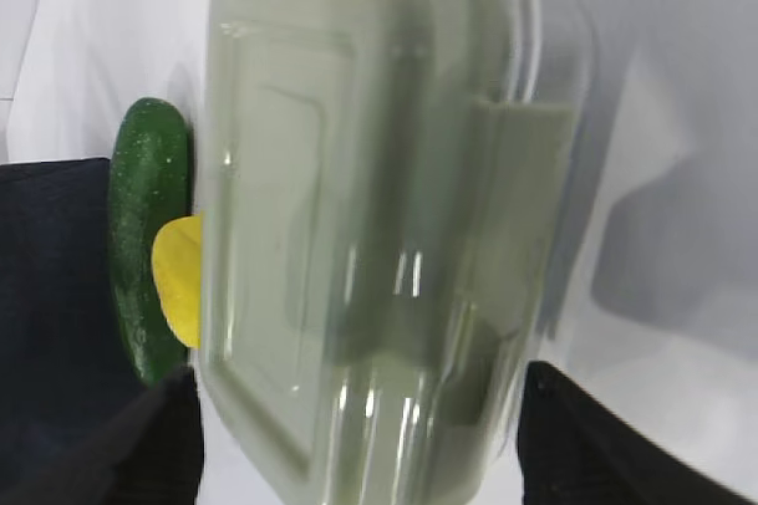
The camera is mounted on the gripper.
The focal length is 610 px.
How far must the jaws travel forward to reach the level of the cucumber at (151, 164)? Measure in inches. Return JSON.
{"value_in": 8.1}
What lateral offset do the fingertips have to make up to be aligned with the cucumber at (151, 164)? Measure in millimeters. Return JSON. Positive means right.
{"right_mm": -99}
